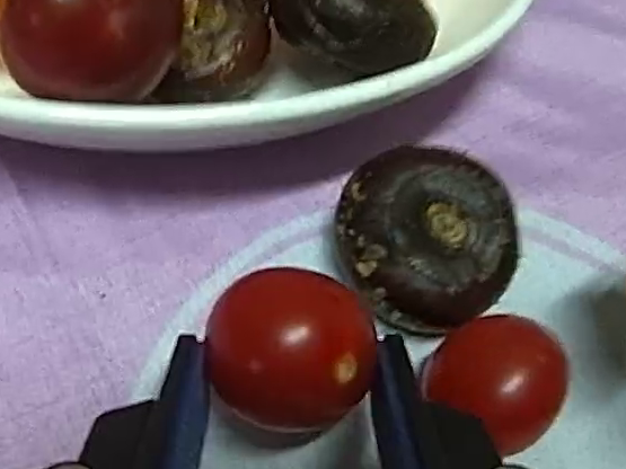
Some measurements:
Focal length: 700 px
Query: If crop_x is updated from the dark round fruit seen at (429, 240)'s center x to the red cherry tomato seen at (290, 350)'s center x, does the crop move toward the left or right?
A. right B. left
Result: B
Query: Suppose the image is cut down the middle and the two halves trade places. Would the dark round fruit seen at (429, 240) then sit in the right-hand half?
A. yes B. no
Result: B
Query: If the camera swivels sideways, in which direction, left or right, does the white plate seen at (496, 26) get centred before it is lost?
A. left B. right
Result: B
Query: Splitting the image down the middle, would the left piece hold less or more of the white plate seen at (496, 26) than the right piece?
A. more B. less
Result: B
